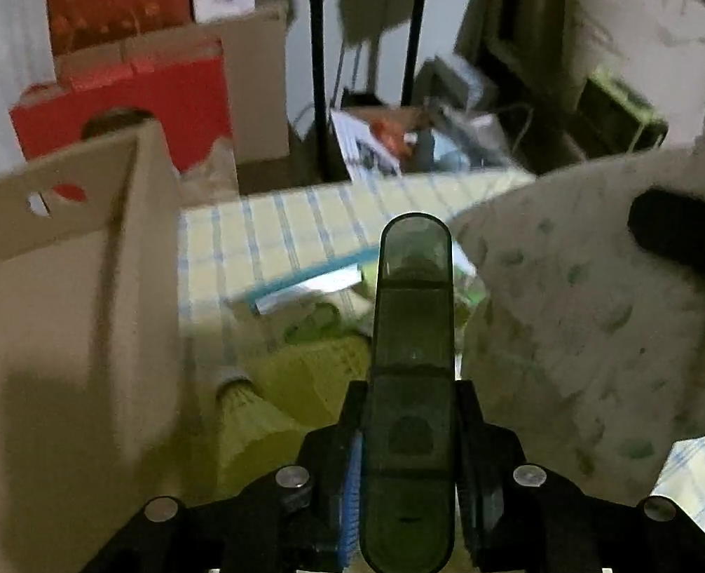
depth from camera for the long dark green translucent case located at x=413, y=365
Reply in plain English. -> The long dark green translucent case located at x=413, y=365 lies at roughly 11.0 centimetres from the camera.
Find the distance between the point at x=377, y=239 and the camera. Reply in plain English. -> In camera coordinates, the point at x=377, y=239 has a depth of 33.3 centimetres.
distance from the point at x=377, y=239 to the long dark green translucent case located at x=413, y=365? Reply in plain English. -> Between the point at x=377, y=239 and the long dark green translucent case located at x=413, y=365, the distance is 23.1 centimetres.
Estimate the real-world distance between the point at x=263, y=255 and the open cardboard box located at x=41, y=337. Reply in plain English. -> The real-world distance between the point at x=263, y=255 and the open cardboard box located at x=41, y=337 is approximately 19.6 centimetres.
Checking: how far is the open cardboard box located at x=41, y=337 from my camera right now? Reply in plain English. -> As far as I can tell, the open cardboard box located at x=41, y=337 is 27.3 centimetres from the camera.
